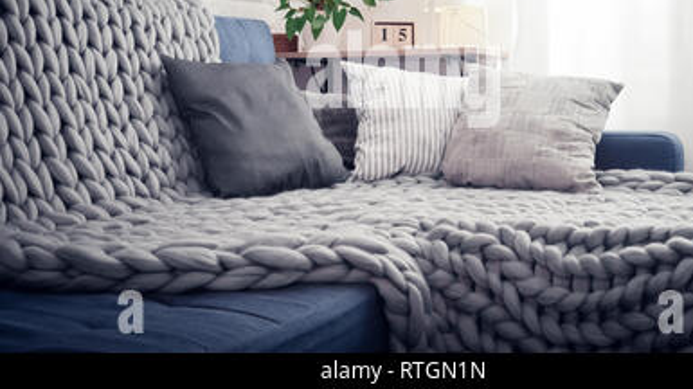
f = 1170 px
- Where along the depth axis is the beige throw pillow near [530, 132], counting from the camera? I need it in feet. A rough figure will do. Format: JSON
- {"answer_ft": 10}
- Where along the depth axis is the striped throw pillow near [402, 119], counting from the camera? I need it in feet. A rough figure will do. Format: JSON
- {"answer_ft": 11}
- Where along the depth axis is the dark grey throw pillow near [252, 128], counting from the camera? I need it in feet. A rough figure will do. Format: JSON
- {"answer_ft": 10}
- Where along the depth axis is the point at [524, 287], counting from the camera? I need it in feet. A rough figure will do. Format: JSON
- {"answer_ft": 8}
- Where along the depth axis is the wooden side table near [398, 58], counting from the camera? I need it in feet. A rough figure will do. Format: JSON
- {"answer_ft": 13}
- Where along the depth axis is the table lamp near [456, 0], counting from the camera? I need it in feet. A rough figure will do. Format: JSON
- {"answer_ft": 13}
